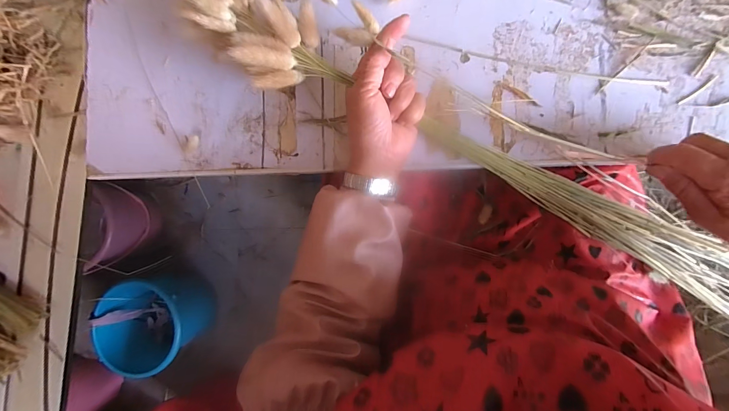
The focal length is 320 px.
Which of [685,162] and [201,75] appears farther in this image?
[201,75]

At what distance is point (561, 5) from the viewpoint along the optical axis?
338 millimetres

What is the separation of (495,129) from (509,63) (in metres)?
0.074

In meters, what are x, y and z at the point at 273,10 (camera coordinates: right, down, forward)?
(-0.081, -0.174, 0.282)

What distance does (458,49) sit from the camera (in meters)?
0.346

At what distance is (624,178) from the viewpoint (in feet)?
1.125

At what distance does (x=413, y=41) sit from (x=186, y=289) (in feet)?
2.828

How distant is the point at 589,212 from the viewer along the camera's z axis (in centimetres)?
33.3

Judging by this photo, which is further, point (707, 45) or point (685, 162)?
point (707, 45)

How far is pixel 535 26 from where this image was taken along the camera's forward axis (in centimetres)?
34.0

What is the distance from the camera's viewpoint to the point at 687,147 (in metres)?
0.264

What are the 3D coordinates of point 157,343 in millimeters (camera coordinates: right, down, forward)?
(-539, 358, 824)

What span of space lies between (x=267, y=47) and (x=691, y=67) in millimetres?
418

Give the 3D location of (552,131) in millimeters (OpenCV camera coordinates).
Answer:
(199, -78, 335)

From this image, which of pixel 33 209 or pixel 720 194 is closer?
pixel 720 194

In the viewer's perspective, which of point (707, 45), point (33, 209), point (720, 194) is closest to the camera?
point (720, 194)

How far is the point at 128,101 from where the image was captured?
39.4cm

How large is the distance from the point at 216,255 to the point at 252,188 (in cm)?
21.2

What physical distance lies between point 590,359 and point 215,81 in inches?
17.48

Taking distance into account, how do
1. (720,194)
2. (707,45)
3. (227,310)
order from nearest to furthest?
(720,194), (707,45), (227,310)

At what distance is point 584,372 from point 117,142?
521 mm

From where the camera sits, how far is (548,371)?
0.199 metres

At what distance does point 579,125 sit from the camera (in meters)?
0.333
